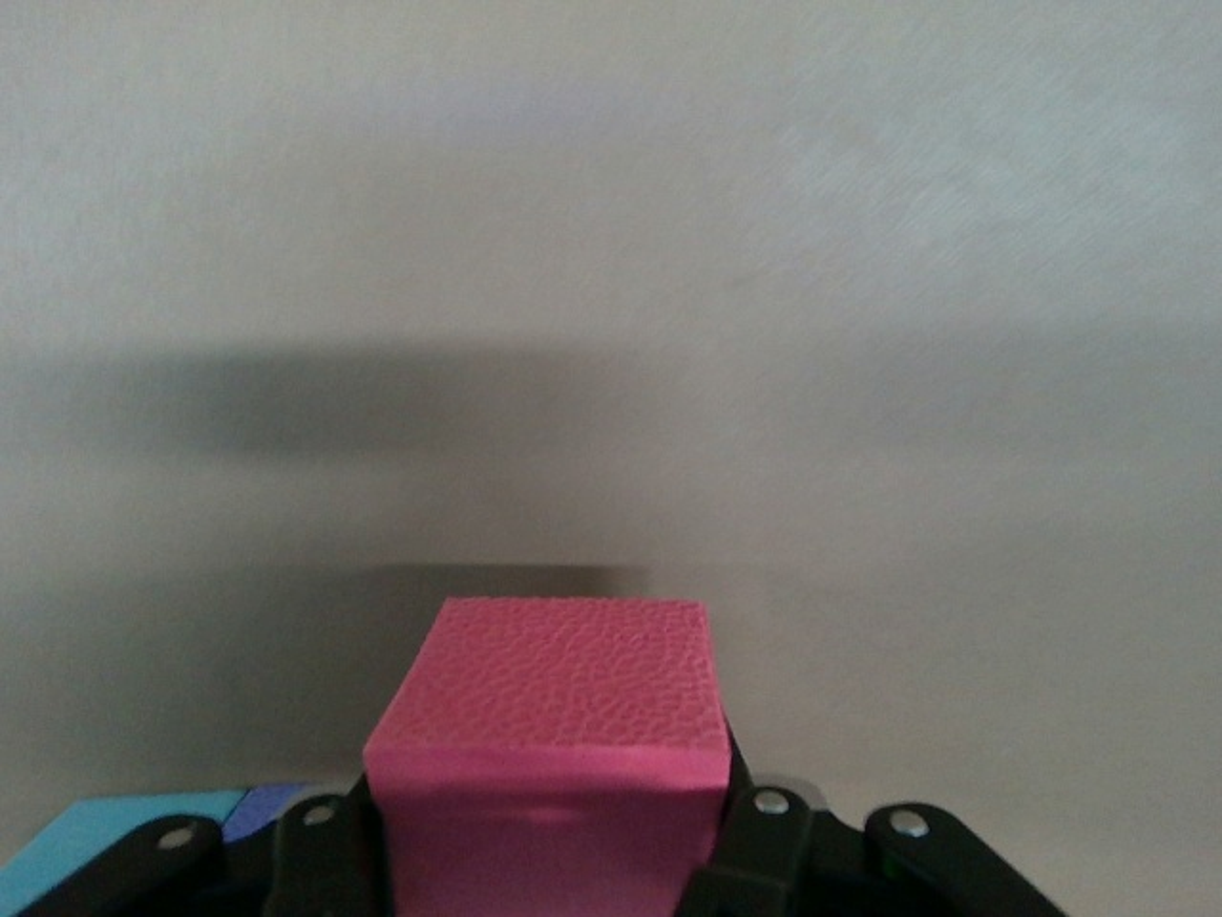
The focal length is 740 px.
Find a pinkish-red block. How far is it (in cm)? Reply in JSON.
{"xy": [548, 746], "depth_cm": 10.9}
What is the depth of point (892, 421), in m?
0.197
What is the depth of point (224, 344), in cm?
20.1
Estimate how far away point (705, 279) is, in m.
0.191
